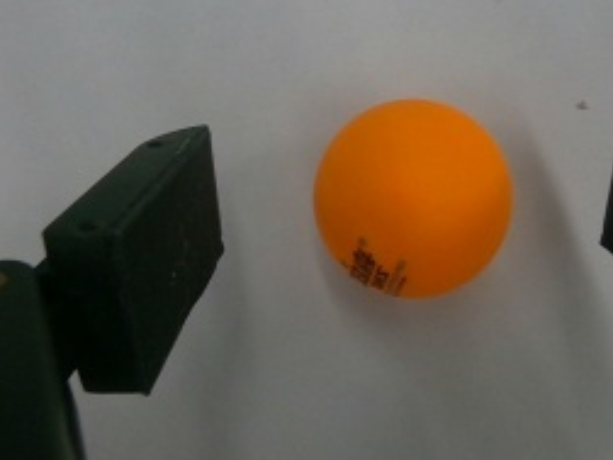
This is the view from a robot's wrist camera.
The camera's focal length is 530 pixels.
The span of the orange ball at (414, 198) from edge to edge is 3.7 cm.
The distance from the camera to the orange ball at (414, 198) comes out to 9.2 cm.
